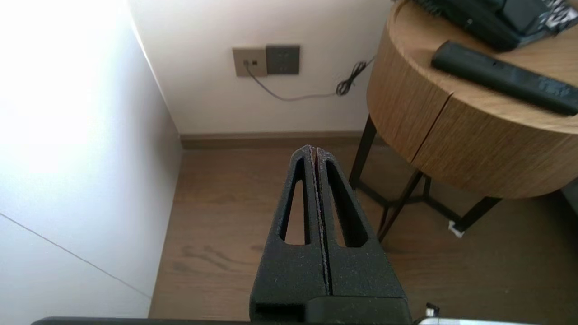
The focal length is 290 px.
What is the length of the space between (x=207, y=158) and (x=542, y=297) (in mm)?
1067

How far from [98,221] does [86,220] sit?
1.42 inches

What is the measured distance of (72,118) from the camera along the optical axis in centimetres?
48.1

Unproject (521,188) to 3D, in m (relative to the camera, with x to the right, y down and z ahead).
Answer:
(0.349, 0.032, 0.438)

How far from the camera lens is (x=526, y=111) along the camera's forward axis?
37.4cm

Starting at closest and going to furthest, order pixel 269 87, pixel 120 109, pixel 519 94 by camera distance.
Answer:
pixel 519 94
pixel 120 109
pixel 269 87

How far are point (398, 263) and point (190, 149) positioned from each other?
773 millimetres

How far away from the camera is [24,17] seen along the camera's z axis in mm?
393

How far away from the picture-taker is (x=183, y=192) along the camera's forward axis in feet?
3.124

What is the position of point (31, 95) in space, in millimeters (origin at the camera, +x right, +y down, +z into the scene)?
(-355, -99, 402)

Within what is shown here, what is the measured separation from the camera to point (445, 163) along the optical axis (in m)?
0.449

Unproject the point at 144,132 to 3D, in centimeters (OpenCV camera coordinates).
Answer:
(-36.5, -8.8, 74.2)

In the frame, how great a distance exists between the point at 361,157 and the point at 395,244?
287 millimetres

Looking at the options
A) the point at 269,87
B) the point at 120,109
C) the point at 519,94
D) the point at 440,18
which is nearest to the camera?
the point at 519,94

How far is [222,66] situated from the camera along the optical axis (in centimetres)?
78.4

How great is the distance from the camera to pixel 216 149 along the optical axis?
104.6 cm

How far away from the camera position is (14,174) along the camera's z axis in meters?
0.377

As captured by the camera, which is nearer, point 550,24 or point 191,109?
point 550,24

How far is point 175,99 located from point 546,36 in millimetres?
846

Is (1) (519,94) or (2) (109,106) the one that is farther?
(2) (109,106)

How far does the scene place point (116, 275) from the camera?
613 mm

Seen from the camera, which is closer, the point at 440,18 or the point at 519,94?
the point at 519,94

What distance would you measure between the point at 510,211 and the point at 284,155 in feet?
2.490
